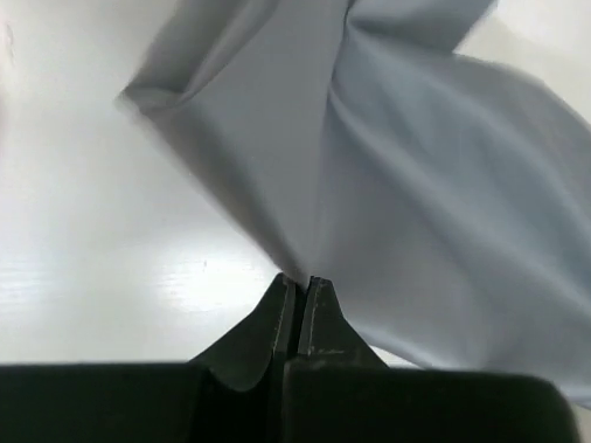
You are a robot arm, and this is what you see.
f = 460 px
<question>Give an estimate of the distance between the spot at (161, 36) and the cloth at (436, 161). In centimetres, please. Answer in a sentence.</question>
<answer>The Euclidean distance from the spot at (161, 36) to the cloth at (436, 161) measures 18.3 cm.</answer>
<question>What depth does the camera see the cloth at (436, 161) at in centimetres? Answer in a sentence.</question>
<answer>The picture puts the cloth at (436, 161) at a depth of 30.2 cm.</answer>
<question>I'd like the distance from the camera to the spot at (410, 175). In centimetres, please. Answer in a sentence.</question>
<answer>From the lens, the spot at (410, 175) is about 30.0 cm away.</answer>
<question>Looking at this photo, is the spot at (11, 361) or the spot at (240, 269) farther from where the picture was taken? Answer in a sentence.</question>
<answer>Of the two, the spot at (11, 361) and the spot at (240, 269), the farther is the spot at (240, 269).</answer>
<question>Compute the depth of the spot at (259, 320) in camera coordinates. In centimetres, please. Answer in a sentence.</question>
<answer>The distance from the camera to the spot at (259, 320) comes out to 10.3 cm.</answer>
